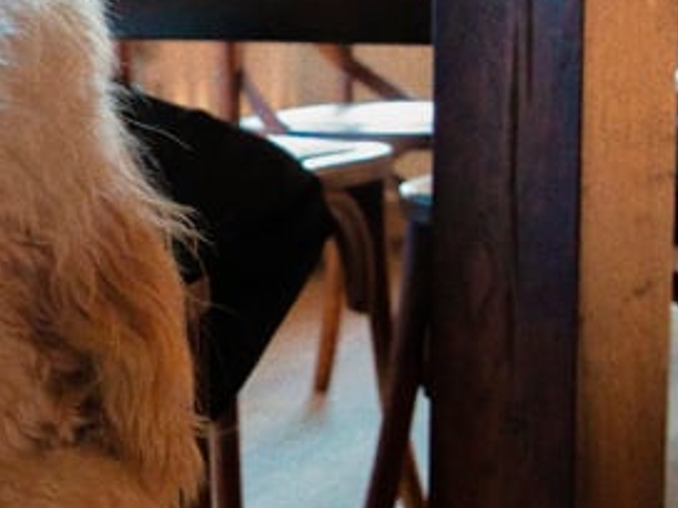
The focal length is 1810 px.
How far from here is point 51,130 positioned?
0.81 m

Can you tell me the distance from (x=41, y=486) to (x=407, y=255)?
1005 millimetres

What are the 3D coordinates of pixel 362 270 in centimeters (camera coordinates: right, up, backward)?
(3, -2, -208)

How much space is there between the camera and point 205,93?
3670 millimetres

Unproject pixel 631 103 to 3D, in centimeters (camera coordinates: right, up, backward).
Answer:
(22, 12, -142)

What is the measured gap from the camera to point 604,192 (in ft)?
4.57

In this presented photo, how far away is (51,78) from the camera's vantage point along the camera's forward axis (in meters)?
0.81

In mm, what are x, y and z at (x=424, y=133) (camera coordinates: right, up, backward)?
(114, 164, -2482)

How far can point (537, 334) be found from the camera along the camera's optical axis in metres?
1.40

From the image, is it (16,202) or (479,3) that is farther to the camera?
(479,3)

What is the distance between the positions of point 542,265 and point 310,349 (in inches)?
81.9

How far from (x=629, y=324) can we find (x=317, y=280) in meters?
2.60

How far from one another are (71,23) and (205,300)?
0.45 m

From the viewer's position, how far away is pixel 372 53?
14.6 ft

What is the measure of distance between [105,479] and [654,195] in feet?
2.38

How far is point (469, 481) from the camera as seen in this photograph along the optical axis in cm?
146

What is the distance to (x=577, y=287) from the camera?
138cm

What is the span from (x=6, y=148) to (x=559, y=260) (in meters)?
0.67

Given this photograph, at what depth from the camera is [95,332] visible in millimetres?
829
